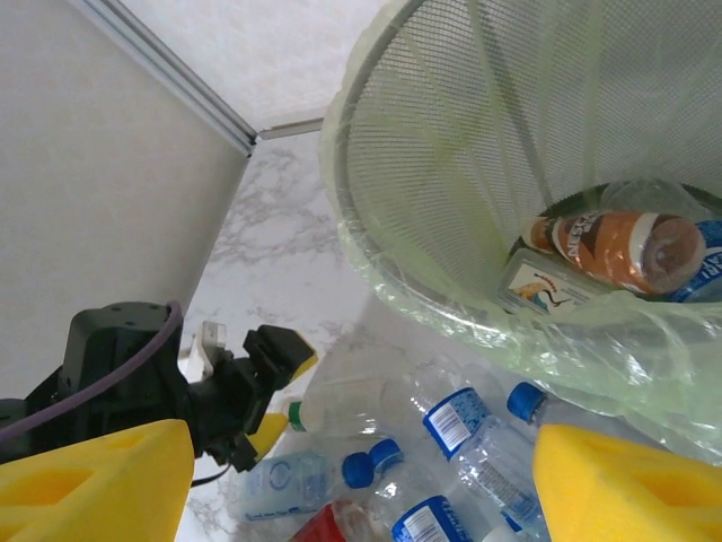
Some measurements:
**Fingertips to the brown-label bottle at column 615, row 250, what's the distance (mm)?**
296 mm.

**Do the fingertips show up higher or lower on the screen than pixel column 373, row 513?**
Higher.

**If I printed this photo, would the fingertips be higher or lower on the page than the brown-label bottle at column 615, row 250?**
Lower.

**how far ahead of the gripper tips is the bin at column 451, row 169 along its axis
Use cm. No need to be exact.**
28 cm.

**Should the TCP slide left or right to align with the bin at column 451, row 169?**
Right.

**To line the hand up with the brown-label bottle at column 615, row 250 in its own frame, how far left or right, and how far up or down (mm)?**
181 mm right; 45 mm down.

